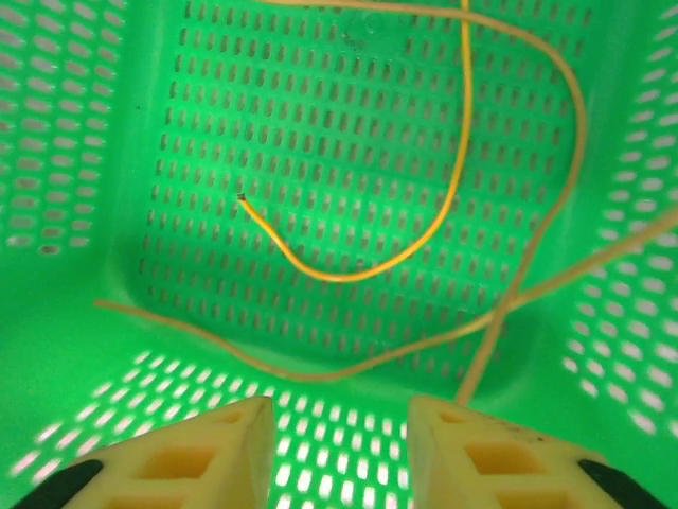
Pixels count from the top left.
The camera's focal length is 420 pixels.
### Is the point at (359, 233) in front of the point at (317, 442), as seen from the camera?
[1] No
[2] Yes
[1]

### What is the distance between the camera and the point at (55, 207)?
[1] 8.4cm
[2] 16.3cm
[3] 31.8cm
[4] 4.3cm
[2]

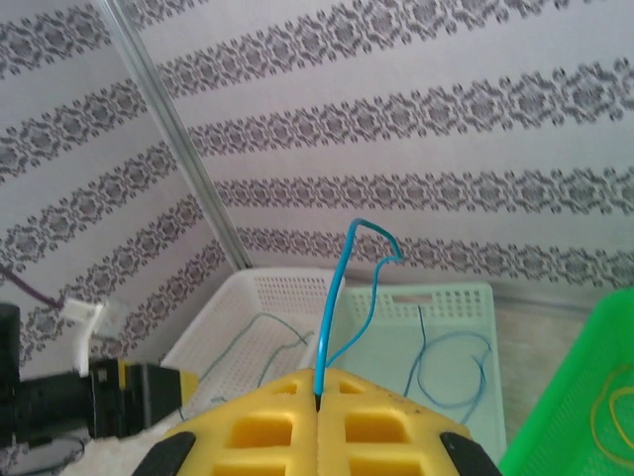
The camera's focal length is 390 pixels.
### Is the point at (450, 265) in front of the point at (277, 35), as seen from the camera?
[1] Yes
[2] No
[2]

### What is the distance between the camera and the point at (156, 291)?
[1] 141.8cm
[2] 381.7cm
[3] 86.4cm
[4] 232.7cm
[3]

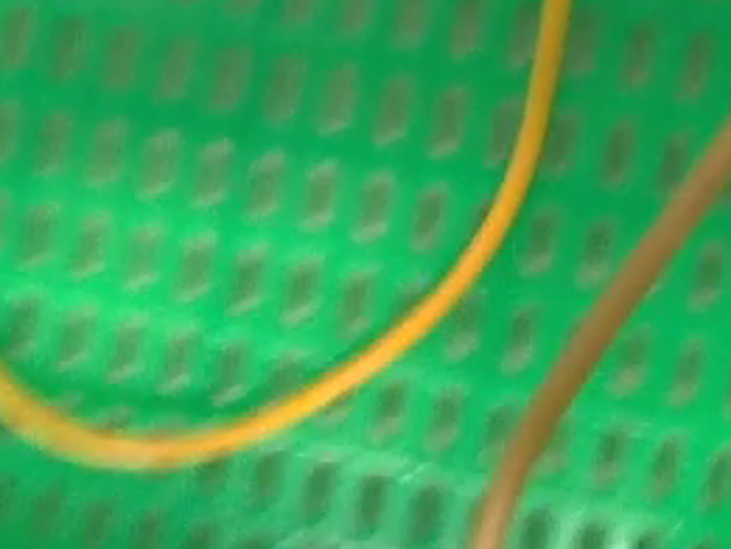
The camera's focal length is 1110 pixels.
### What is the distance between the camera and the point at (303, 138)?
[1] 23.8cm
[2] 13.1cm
[2]

